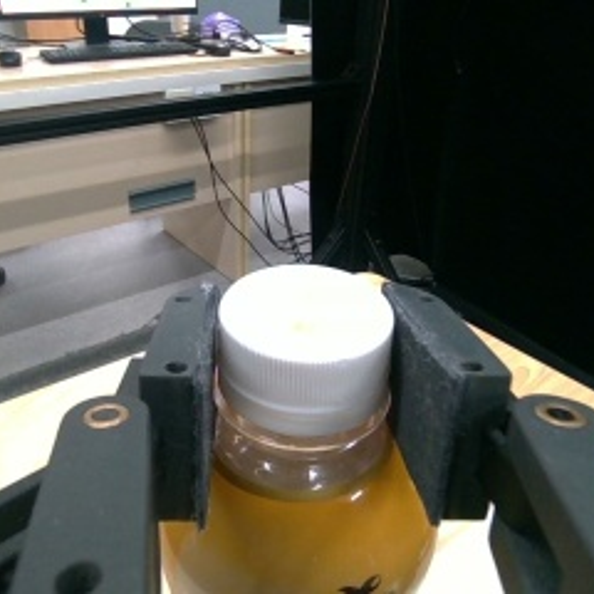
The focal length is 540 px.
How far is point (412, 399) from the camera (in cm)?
8.1
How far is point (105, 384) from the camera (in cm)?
51.8
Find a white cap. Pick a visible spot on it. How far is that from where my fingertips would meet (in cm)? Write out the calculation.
Where the fingertips would meet: pixel (292, 327), depth: about 11.2 cm
White cap: pixel (310, 399), depth: about 7.6 cm
Forward = object depth - fingertip depth = 7.6 - 11.2 = -3.6 cm
Right of the fingertips: about -0.1 cm
Down from the fingertips: about 0.8 cm
Total distance = sqrt(forward^2 + right^2 + down^2) = sqrt((-3.6)^2 + (-0.1)^2 + 0.8^2) = 3.7 cm
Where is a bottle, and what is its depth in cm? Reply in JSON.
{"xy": [318, 528], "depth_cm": 7.8}
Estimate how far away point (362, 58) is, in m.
1.363
